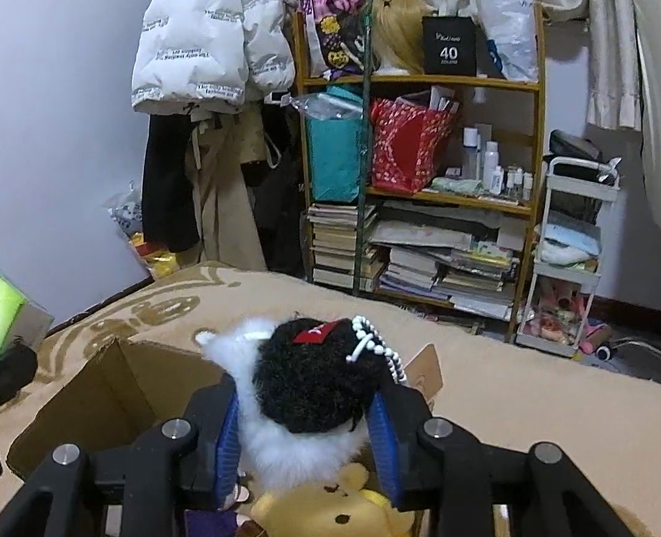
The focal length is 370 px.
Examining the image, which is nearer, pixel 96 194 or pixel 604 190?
pixel 604 190

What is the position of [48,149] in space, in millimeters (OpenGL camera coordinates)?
(-893, 380, -905)

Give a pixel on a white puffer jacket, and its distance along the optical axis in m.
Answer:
[205,29], 0.753 m

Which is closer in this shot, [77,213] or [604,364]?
[604,364]

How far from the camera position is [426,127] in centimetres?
93.2

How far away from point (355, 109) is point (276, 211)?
46.0 cm

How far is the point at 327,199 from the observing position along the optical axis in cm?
111.2

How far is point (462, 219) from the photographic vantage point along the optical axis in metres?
1.06

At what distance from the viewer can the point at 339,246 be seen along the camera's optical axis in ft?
3.79

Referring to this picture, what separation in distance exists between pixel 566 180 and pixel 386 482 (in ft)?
3.06

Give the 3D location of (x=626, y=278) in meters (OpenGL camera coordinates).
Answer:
(1.046, -0.040, -1.019)

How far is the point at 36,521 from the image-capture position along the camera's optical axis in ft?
0.13

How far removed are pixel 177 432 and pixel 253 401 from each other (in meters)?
0.03

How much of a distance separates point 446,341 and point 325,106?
2.538ft

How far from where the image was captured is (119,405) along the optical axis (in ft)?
0.89

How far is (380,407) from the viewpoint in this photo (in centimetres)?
8.9

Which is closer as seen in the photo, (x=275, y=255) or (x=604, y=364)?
(x=604, y=364)

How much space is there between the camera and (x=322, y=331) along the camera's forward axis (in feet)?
0.33
